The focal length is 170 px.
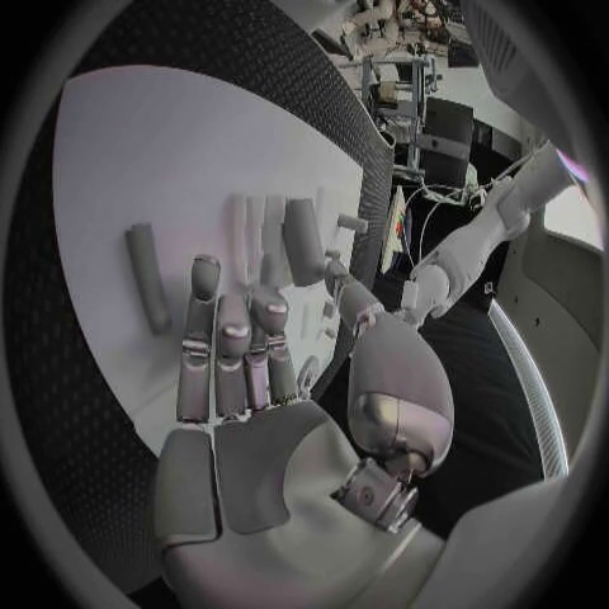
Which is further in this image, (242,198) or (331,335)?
(331,335)

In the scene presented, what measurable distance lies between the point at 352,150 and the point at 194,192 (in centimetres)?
25.2

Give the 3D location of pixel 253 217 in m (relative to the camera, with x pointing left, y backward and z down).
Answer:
(0.034, -0.116, -0.051)

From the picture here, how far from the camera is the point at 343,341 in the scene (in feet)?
1.60

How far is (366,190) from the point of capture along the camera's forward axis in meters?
0.32

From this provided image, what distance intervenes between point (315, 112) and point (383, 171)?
1.193 ft

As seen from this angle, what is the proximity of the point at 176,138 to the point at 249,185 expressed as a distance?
5.9 centimetres

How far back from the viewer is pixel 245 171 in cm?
10.7

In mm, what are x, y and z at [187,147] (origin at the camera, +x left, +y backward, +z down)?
(66, -70, -73)

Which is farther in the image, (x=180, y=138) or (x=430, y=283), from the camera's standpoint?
(x=430, y=283)

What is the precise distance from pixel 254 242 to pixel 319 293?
0.15 m

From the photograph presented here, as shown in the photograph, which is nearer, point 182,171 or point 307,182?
point 182,171

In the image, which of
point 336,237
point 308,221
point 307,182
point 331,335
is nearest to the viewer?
point 308,221

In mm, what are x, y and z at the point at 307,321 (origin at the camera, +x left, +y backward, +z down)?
(-12, -253, 21)

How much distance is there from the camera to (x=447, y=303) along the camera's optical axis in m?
0.29

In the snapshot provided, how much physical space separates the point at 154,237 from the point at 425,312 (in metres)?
0.41

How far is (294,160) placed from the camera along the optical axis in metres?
0.14

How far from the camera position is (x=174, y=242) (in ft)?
0.28

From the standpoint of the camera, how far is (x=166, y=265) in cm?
8.4

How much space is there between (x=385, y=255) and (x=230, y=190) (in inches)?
52.97

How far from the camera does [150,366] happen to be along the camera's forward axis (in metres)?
0.09

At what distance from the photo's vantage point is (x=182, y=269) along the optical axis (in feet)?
0.30

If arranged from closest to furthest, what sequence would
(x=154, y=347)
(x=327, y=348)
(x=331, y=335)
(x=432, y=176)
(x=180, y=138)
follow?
1. (x=180, y=138)
2. (x=154, y=347)
3. (x=331, y=335)
4. (x=327, y=348)
5. (x=432, y=176)
